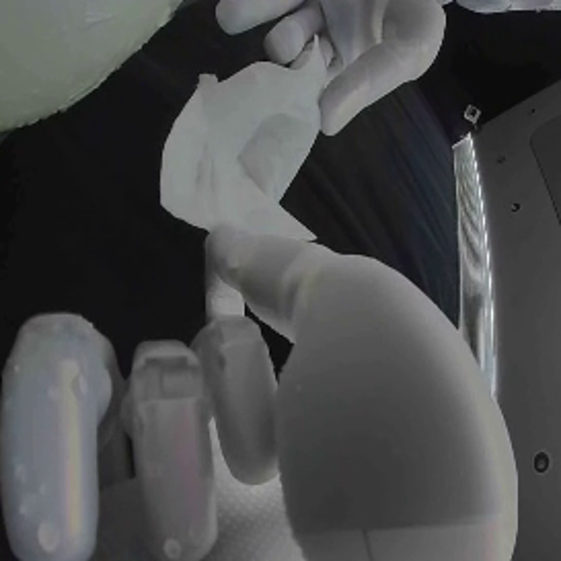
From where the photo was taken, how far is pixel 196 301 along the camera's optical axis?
0.578 metres

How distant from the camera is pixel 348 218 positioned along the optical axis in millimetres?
1032

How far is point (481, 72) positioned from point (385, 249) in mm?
2111

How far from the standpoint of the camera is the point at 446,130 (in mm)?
2383

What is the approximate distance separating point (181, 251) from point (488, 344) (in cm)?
164.1

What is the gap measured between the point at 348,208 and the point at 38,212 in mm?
973

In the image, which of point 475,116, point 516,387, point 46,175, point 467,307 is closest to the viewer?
point 46,175

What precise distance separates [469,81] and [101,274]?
9.800 ft

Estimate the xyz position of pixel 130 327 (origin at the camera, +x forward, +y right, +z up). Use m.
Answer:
(0.481, -0.288, -0.068)

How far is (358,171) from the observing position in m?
1.150

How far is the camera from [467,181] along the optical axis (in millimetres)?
2053

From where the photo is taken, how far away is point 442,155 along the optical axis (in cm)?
210.6

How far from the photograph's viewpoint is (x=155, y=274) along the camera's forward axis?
53.6 cm

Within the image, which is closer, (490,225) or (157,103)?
(157,103)

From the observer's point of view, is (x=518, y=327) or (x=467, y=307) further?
(x=467, y=307)

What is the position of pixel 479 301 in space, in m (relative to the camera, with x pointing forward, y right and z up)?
(1.500, 1.275, -0.078)

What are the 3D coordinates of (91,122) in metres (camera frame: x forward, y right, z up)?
(0.505, -0.421, 0.296)

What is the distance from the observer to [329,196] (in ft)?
3.248

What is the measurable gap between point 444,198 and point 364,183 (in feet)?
3.713

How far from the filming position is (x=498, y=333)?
129.4 centimetres

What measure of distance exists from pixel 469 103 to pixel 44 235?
3.099 m

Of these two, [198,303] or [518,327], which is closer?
[198,303]

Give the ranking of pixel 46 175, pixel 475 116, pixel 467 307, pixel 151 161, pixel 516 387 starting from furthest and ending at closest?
pixel 475 116 > pixel 467 307 > pixel 516 387 > pixel 151 161 > pixel 46 175
